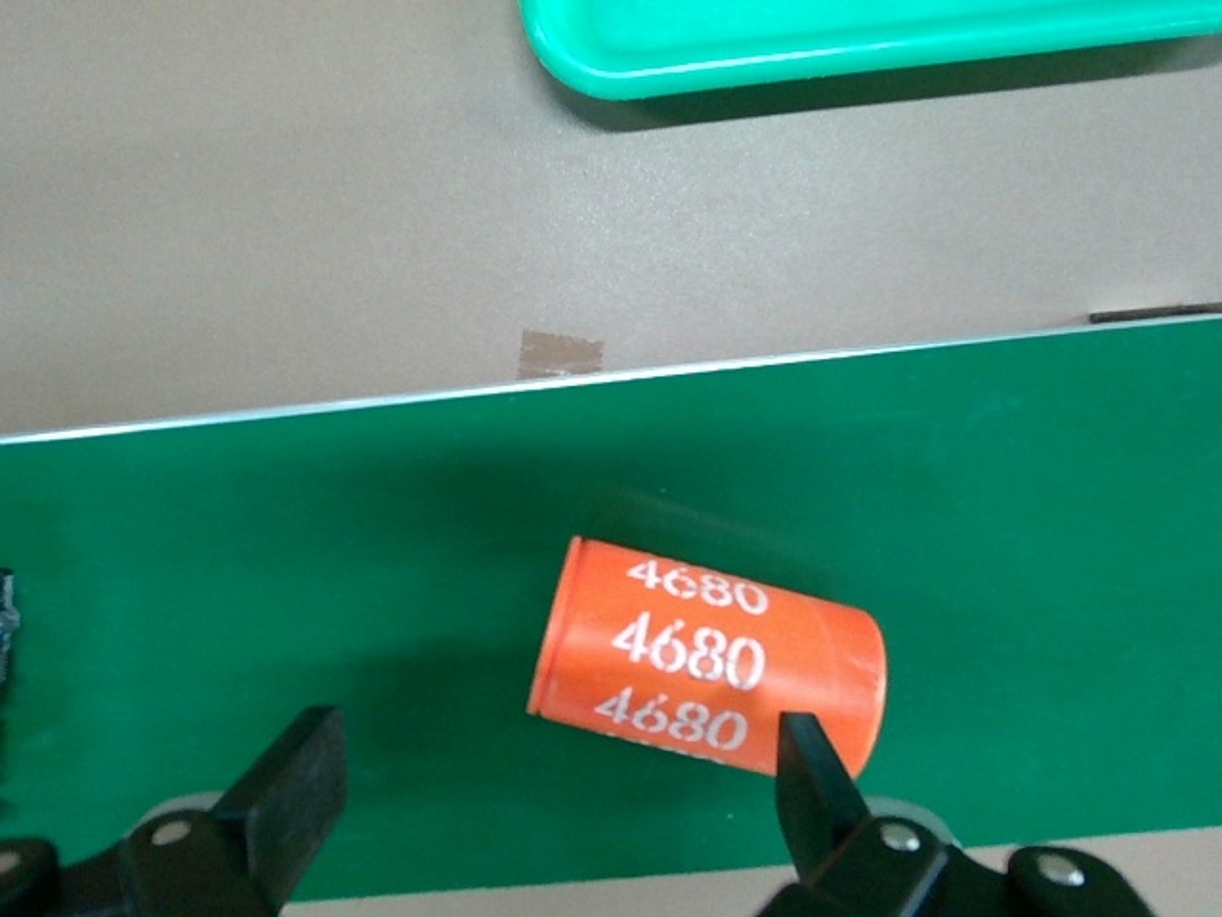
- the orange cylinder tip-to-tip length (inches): 3
